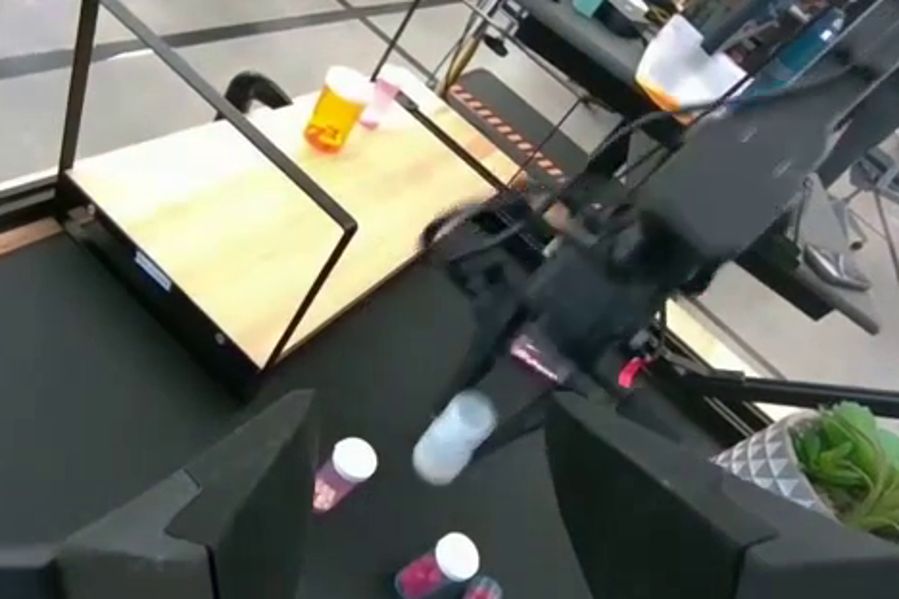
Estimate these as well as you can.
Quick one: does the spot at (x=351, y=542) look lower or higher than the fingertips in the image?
In the image, the spot at (x=351, y=542) appears lower than the fingertips.
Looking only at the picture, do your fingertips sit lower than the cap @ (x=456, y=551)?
No.
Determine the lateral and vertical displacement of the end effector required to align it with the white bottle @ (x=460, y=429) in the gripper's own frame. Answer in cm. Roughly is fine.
Move the gripper 4 cm right and 14 cm down.
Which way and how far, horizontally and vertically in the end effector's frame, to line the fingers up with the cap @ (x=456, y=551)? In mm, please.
To line the gripper up with the cap @ (x=456, y=551) in its own frame, it should move 35 mm right and 203 mm down.
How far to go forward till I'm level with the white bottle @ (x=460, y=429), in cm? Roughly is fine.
Roughly 23 cm ahead of the tips.
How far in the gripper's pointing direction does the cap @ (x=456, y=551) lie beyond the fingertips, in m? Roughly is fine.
0.20 m from the fingertips.
